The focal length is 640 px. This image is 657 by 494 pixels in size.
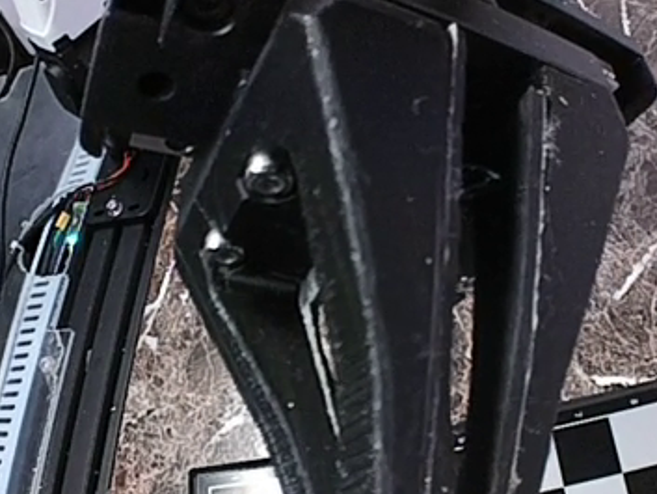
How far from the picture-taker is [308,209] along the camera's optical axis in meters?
0.078

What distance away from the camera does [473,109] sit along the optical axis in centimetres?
9.2

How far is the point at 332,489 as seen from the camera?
81 mm

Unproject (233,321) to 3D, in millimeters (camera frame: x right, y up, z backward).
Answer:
(-15, -12, -100)

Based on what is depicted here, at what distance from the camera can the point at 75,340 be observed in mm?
449

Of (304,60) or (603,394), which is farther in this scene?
(603,394)

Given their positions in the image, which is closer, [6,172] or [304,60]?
[304,60]

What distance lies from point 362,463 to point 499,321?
0.025m

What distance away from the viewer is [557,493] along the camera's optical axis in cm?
28.9

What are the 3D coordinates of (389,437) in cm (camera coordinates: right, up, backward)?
(0.7, -2.1, -6.9)

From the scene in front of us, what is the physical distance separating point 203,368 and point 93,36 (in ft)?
0.815

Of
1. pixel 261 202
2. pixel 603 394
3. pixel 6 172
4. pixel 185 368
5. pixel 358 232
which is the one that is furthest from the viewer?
pixel 6 172

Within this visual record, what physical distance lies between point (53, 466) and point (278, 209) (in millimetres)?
378

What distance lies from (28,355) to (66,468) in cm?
10.7

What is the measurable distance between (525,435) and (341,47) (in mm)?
52

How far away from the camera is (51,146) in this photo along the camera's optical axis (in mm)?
601

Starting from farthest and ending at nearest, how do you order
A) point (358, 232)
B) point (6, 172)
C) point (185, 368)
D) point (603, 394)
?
point (6, 172)
point (185, 368)
point (603, 394)
point (358, 232)

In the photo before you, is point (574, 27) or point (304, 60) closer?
point (304, 60)

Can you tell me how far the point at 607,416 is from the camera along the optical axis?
30.4 centimetres

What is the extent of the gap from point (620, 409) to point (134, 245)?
36.7 centimetres

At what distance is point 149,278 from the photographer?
46.5 cm

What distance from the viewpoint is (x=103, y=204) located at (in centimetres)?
51.5

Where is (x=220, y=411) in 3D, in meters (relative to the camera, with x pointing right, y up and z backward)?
(-0.068, -0.102, -0.385)
